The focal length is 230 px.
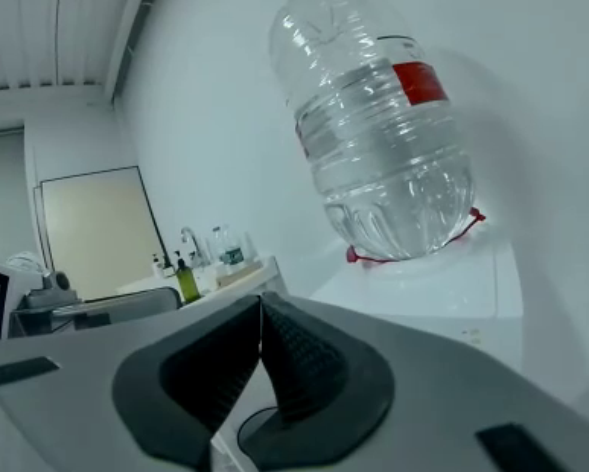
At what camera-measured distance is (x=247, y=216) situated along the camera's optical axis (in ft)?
3.086

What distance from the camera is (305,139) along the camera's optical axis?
32.6cm

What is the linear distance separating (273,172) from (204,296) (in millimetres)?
484

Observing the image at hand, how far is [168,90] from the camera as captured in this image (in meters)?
1.056

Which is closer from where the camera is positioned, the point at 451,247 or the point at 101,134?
the point at 451,247

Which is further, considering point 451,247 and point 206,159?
point 206,159

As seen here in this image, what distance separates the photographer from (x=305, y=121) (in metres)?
0.308

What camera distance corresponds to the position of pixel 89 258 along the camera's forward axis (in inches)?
54.51

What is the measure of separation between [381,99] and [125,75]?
8.151ft

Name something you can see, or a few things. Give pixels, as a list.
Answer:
- water bottle (373, 133)

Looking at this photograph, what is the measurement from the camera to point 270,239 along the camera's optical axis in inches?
35.26

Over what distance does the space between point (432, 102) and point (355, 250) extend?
9.29 inches

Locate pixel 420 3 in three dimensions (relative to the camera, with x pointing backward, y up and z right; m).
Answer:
(-0.319, 0.481, 0.307)

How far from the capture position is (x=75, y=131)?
4.668 feet

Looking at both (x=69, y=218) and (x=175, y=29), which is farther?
(x=69, y=218)

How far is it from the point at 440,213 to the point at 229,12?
1017mm

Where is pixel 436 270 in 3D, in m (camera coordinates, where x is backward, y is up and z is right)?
(-0.307, -0.053, 0.195)

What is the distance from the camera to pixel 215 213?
1088 mm
